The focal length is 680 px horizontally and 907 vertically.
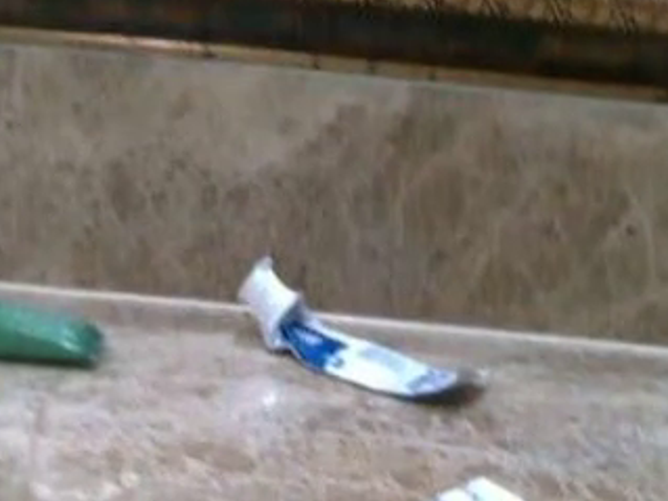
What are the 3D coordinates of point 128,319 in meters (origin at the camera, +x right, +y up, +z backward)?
(-0.131, -0.033, -0.422)

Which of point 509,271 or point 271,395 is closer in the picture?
point 271,395

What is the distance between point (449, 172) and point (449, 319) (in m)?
0.075

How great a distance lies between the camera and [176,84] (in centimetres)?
44.7

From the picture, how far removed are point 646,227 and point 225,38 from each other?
0.959ft

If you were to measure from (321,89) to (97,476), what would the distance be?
253 millimetres

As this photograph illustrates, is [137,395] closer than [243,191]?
Yes

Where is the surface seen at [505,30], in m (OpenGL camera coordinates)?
(0.106, 0.101, -0.450)

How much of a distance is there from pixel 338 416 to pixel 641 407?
0.178 meters

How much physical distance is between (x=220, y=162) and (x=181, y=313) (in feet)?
0.261

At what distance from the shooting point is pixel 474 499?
0.819ft

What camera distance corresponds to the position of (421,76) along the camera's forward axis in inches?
17.99

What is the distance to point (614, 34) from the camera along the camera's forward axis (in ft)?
1.479

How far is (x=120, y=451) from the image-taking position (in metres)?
0.284

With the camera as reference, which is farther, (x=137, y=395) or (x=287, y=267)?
(x=287, y=267)

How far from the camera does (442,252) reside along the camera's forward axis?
0.469 meters

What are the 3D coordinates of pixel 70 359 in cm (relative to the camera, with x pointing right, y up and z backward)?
(-14.1, -4.3, -34.9)

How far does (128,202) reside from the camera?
1.490ft

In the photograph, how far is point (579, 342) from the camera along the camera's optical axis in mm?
478

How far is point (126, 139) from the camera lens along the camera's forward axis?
0.450 m

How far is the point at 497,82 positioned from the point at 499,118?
17 millimetres
